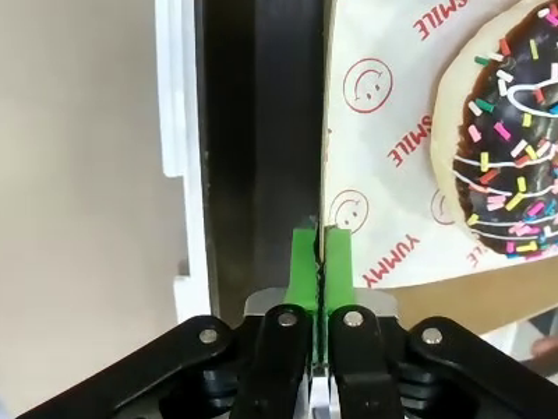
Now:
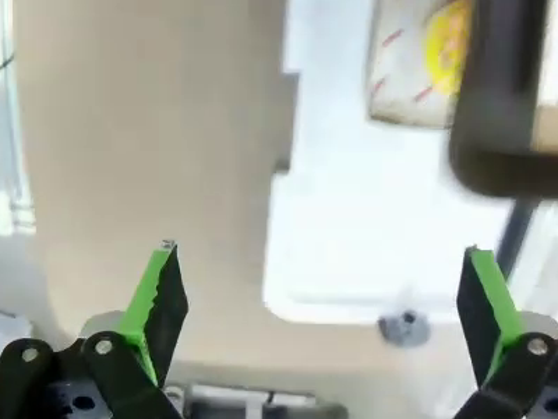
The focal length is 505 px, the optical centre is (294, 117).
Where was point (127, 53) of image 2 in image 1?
[22, 165]
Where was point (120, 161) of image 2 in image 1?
[35, 268]
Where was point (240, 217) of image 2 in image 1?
[158, 316]
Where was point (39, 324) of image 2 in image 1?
hidden
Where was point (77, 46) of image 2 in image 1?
out of view
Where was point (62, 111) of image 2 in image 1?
out of view
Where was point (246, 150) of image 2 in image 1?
[150, 252]
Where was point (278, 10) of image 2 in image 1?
[158, 112]
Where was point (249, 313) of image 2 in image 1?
hidden
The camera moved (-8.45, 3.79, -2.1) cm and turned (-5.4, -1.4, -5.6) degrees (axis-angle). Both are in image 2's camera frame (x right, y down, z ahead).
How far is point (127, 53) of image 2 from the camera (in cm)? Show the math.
Match in image 1: (22, 165)
Lens distortion: too large to triangulate
Depth ≈ 43.3 cm
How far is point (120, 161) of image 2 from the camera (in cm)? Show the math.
Match in image 1: (35, 268)
Lens distortion: too large to triangulate
Depth ≈ 47.4 cm
